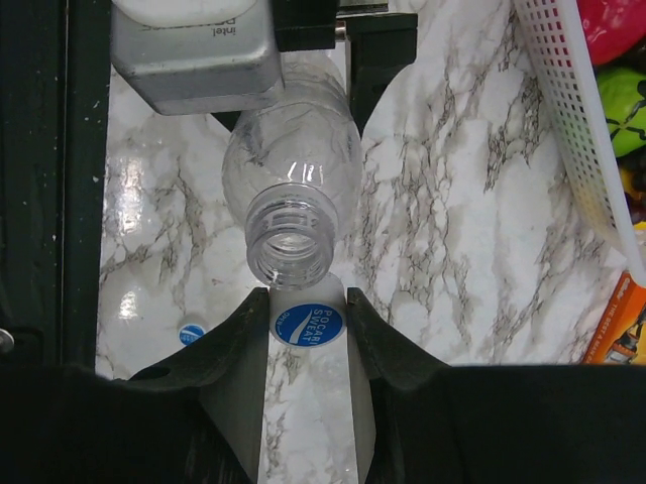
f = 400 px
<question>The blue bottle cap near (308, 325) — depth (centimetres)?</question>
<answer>approx. 14.3 centimeters</answer>
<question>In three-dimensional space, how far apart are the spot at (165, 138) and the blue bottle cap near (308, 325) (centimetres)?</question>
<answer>approx. 27.8 centimeters</answer>
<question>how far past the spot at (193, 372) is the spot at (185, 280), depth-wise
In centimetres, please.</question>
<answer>approx. 32.2 centimeters</answer>
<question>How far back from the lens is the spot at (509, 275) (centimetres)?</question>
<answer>approx. 47.4 centimeters</answer>
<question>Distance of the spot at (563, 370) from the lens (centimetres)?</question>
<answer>approx. 3.4 centimeters</answer>
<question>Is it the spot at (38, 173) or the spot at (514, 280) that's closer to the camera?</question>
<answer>the spot at (38, 173)</answer>
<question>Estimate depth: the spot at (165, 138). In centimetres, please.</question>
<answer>approx. 35.1 centimeters</answer>
